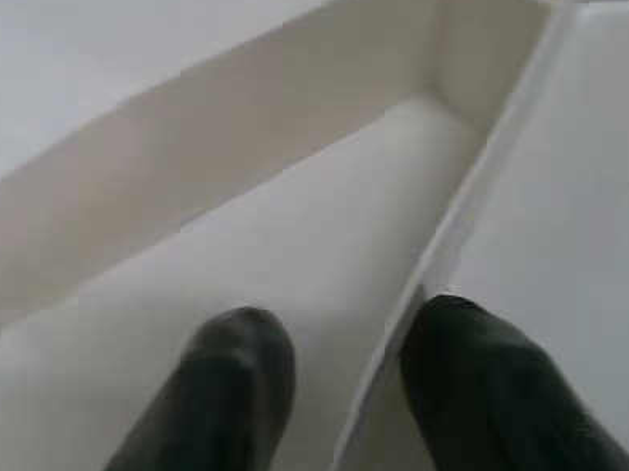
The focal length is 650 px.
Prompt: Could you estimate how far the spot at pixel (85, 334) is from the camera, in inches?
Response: 4.8

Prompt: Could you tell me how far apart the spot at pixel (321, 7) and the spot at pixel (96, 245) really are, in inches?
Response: 2.5

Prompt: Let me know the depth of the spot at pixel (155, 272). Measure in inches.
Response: 5.0

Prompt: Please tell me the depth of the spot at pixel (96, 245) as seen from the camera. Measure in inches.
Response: 4.8

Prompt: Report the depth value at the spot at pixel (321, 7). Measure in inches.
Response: 5.0

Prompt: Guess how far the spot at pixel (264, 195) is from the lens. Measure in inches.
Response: 5.2

